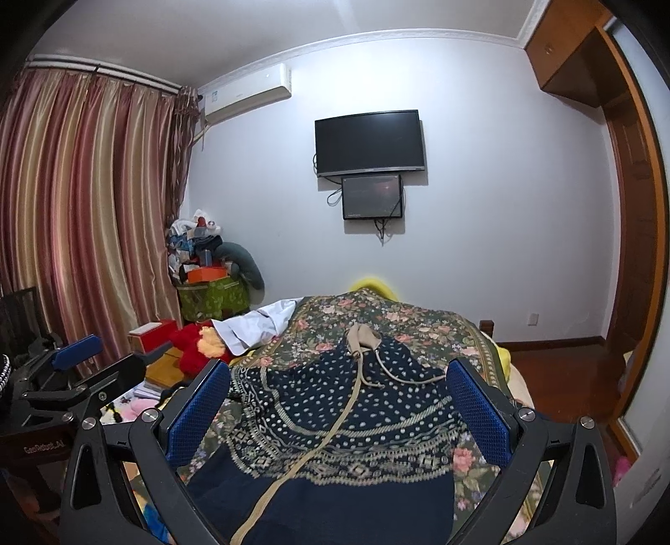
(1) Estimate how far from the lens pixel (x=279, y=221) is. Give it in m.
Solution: About 1.92 m.
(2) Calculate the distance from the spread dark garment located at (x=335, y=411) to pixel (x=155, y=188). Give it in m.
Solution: About 2.17 m.
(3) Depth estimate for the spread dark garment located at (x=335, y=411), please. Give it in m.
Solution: About 0.51 m.
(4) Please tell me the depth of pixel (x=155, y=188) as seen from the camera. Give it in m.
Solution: About 1.65 m.
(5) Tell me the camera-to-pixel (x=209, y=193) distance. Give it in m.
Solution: About 2.05 m.
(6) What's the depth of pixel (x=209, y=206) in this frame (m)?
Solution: About 2.08 m.
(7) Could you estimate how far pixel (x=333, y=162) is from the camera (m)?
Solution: About 1.65 m.
